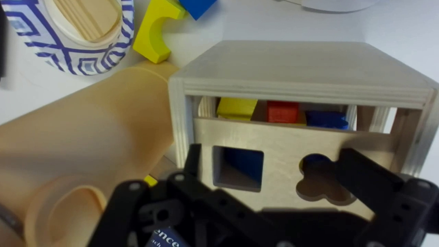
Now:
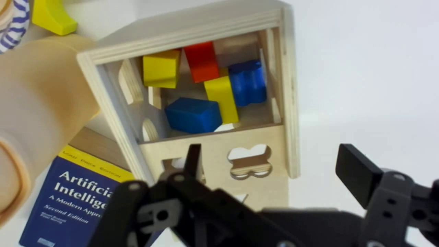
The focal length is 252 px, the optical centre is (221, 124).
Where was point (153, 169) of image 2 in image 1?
hidden
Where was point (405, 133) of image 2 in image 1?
out of view
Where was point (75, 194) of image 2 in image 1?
hidden
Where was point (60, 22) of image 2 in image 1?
[157, 51]
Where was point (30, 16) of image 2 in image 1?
[132, 42]
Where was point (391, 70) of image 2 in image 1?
out of view
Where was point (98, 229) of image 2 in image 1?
on the gripper
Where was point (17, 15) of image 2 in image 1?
[121, 41]
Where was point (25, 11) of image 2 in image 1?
[129, 38]
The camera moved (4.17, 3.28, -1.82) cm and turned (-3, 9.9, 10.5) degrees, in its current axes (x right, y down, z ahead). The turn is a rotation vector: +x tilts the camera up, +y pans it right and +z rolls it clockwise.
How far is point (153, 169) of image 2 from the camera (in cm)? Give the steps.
Same point in image 1: hidden, so can't triangulate
Depth by eye ≈ 22.2 cm
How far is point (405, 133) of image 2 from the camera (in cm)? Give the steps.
Same point in image 1: out of view, so can't triangulate
Depth by eye ≈ 37.7 cm
